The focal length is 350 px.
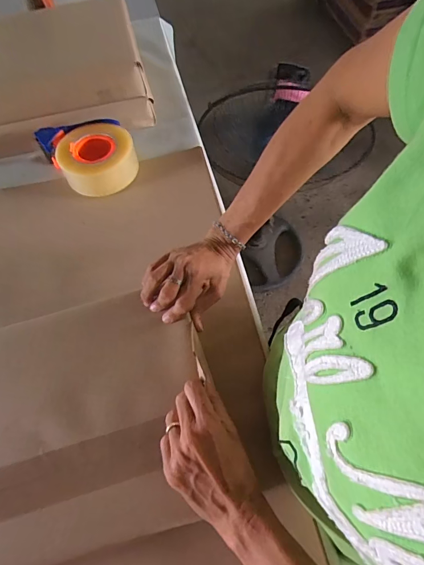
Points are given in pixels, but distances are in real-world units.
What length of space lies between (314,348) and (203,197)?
0.433 meters

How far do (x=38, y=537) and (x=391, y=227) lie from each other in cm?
39.2

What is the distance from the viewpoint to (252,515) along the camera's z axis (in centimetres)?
29.8

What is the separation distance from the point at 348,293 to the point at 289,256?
1.361m

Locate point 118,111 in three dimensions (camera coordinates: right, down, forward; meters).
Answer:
(-0.179, -0.326, 0.674)

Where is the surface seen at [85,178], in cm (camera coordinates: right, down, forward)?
(-21.2, -17.4, 59.3)

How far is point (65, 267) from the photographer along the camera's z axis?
21.33 inches

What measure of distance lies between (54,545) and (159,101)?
2.433ft

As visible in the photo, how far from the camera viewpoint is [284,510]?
1.216ft

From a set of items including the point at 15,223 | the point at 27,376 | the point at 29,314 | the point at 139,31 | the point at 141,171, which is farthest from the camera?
the point at 139,31

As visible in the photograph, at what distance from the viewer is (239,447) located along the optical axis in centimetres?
32.6

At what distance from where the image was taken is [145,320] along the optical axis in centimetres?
42.9

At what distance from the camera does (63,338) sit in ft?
1.397

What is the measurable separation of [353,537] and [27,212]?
623 mm

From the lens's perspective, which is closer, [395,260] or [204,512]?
[395,260]

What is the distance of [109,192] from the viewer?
61.9cm

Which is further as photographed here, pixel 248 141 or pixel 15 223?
pixel 248 141

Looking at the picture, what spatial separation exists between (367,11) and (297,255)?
5.800ft

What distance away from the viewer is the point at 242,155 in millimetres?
949

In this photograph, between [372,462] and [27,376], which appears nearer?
[372,462]

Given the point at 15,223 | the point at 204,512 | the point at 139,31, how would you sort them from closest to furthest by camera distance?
the point at 204,512, the point at 15,223, the point at 139,31

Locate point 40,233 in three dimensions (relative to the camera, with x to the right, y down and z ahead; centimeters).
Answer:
(-28.0, -8.1, 57.9)

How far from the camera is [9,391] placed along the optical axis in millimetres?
392
